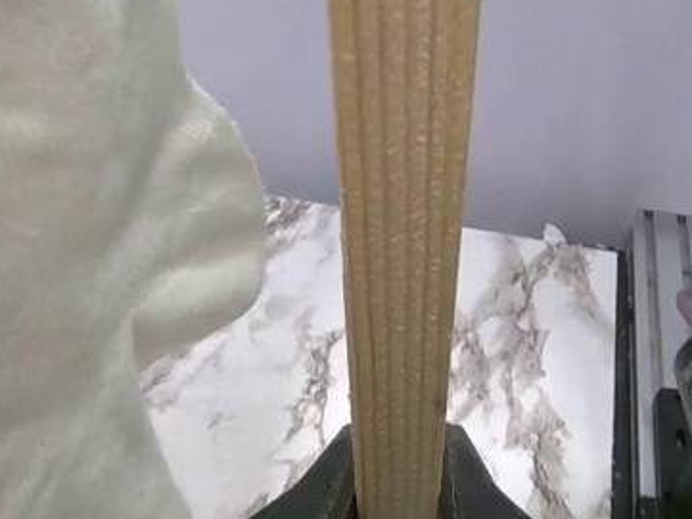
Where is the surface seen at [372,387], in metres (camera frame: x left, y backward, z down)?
(-0.003, -0.092, 0.016)

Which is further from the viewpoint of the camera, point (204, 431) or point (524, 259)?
point (524, 259)

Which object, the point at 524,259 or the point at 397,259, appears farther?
the point at 524,259

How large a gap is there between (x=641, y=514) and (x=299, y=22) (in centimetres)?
45.2

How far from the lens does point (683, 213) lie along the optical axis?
641 millimetres

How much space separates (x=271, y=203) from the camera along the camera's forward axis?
0.677m

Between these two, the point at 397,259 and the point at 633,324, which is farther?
the point at 633,324

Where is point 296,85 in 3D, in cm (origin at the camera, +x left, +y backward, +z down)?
(4.0, -66.3, -14.5)

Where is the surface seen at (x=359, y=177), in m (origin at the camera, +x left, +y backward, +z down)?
(-0.002, -0.077, -0.008)

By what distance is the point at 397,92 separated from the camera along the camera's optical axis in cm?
7.2

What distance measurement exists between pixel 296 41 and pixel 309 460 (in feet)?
1.142

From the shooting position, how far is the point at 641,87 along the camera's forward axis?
0.584 m

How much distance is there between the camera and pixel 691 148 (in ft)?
1.981

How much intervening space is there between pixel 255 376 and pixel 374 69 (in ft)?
1.525

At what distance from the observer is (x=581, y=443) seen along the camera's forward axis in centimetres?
46.9

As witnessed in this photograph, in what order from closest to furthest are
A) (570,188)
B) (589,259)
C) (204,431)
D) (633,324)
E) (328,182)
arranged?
(204,431) → (633,324) → (589,259) → (570,188) → (328,182)

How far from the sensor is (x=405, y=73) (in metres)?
0.071

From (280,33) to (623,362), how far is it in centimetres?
37.7

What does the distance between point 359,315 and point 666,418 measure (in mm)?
454

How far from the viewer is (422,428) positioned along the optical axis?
9.6 centimetres

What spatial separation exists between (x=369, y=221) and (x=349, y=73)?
0.016 meters

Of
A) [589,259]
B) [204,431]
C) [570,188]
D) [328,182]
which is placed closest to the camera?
[204,431]

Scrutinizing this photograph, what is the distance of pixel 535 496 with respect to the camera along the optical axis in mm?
439
